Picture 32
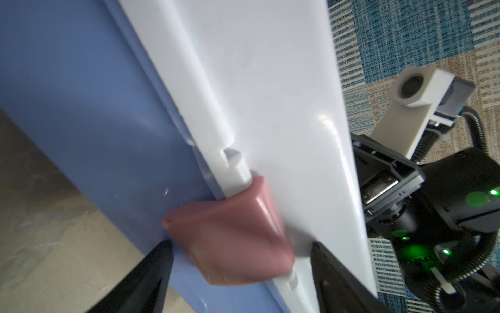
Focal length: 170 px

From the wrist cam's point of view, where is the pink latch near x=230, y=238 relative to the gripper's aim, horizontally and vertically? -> 0.4 cm left; 2.0 cm up.
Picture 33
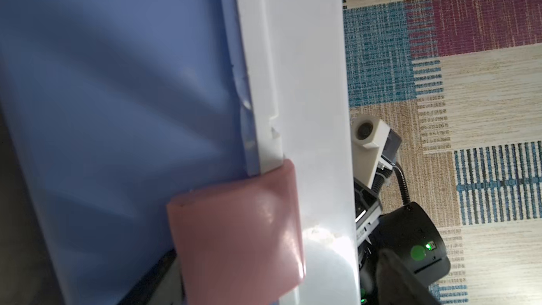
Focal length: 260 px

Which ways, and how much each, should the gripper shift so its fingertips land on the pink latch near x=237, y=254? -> 1.4 cm left; 0.8 cm up; 0.1 cm back.
